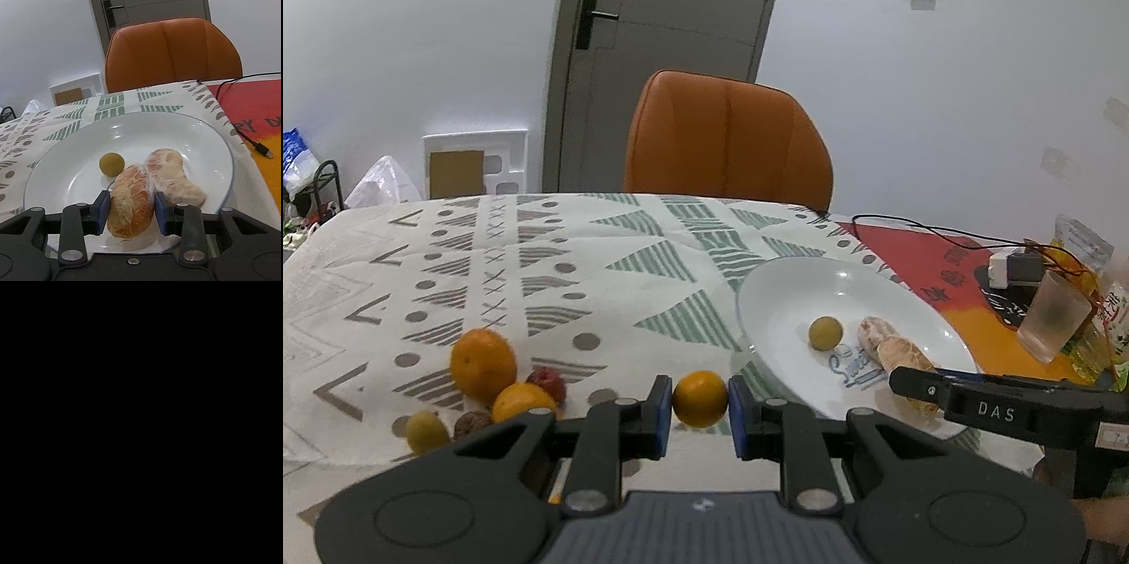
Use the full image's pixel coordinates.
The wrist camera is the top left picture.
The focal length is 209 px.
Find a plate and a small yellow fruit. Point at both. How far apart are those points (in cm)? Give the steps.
Plate: pixel (200, 134), depth: about 22.1 cm
Small yellow fruit: pixel (111, 164), depth: about 22.8 cm
Offset in the image plane: about 10.3 cm
Depth offset = 22.8 - 22.1 = 0.7 cm
Total distance = sqrt(offset in the image plane^2 + depth offset^2) = sqrt(10.3^2 + 0.7^2) = 10.3 cm
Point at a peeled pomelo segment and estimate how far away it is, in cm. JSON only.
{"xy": [131, 201], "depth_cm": 12.8}
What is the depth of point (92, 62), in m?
1.587
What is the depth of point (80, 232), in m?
0.070
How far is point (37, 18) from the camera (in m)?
1.352
